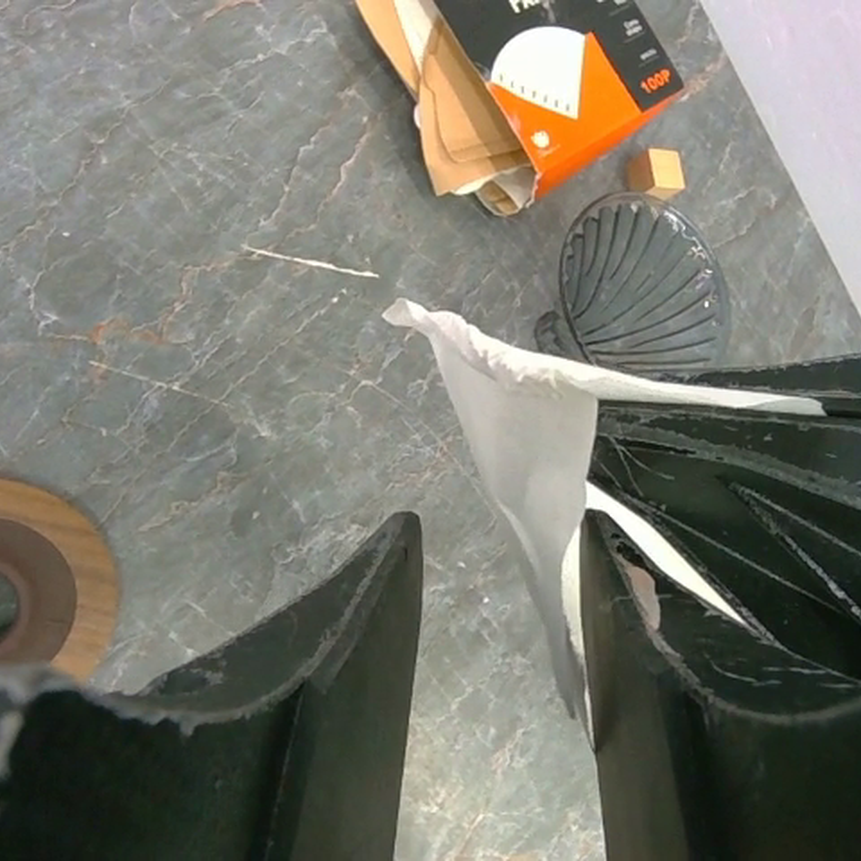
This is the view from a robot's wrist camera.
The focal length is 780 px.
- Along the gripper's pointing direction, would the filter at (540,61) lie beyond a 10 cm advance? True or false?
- True
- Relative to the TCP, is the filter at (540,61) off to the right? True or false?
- True
